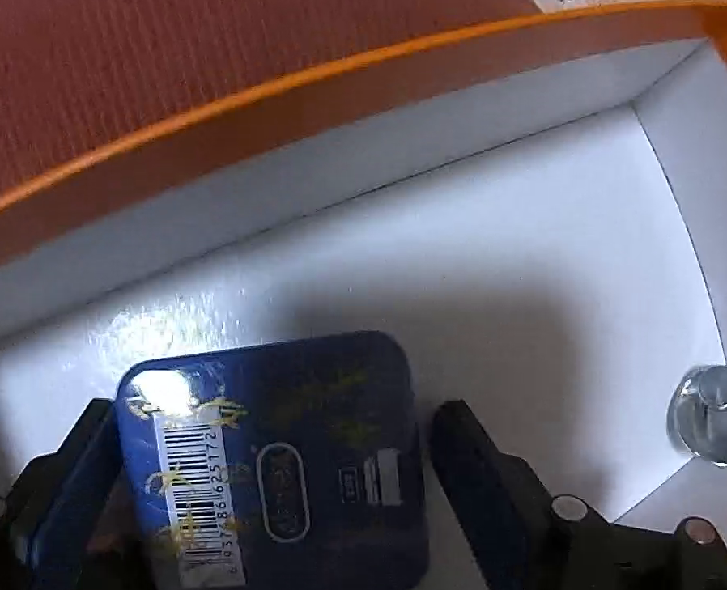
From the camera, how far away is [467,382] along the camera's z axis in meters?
0.135

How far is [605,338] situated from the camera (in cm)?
13.9

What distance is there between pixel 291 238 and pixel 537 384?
0.264 feet

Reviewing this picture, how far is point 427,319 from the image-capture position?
5.40 inches

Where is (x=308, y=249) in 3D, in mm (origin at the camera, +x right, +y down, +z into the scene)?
(-15, -12, 137)

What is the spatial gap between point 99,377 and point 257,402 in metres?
0.052

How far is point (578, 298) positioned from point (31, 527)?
14.5cm

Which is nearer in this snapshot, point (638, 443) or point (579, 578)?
point (579, 578)

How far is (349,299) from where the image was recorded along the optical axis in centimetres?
13.6

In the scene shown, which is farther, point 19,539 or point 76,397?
point 76,397

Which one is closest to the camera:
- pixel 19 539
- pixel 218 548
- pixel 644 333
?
pixel 19 539

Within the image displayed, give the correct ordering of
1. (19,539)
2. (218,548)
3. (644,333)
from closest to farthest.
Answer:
(19,539), (218,548), (644,333)

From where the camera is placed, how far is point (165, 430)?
3.86 inches

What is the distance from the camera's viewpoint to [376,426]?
0.107 m

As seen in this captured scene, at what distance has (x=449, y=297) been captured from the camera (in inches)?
5.45

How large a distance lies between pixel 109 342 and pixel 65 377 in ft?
0.056

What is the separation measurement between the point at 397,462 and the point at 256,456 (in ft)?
0.102

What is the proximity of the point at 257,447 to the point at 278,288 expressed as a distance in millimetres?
47

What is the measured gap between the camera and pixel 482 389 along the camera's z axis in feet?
0.442

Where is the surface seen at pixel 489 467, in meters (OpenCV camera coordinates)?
(0.025, 0.033, 0.091)

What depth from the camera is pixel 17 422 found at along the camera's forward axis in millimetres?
116

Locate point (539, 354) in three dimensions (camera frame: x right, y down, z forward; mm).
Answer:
(51, 16, 137)

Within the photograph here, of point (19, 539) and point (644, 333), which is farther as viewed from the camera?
point (644, 333)
